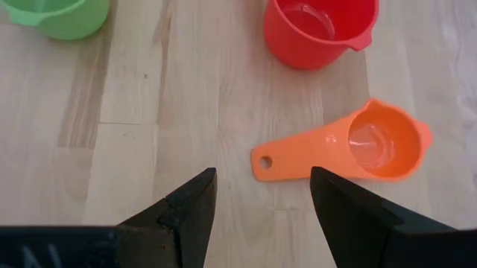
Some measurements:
Q: If you guide a person facing the camera toward the red cup seen at (314, 28) by clock directions, with 12 straight ahead, is it closer to 3 o'clock or 9 o'clock?
Options: 3 o'clock | 9 o'clock
A: 9 o'clock
Q: Once the picture is rotated 180 degrees, which would have the smaller top-origin y pixel value, the orange cup seen at (371, 145) or the red cup seen at (314, 28)?
Options: the orange cup | the red cup
A: the orange cup
Q: If the green cup seen at (67, 19) is dragged toward the red cup seen at (314, 28), which side of the green cup seen at (67, 19) leads, left or right?
Options: right | left
A: right
Q: Imagine showing someone this image flipped left-to-right; which object would they see farther right, the orange cup seen at (371, 145) or the green cup seen at (67, 19)?
Options: the green cup | the orange cup
A: the green cup
Q: When the orange cup seen at (371, 145) is dragged toward the photo's centre, which side of it trails, right or left?
Options: left | right
A: right
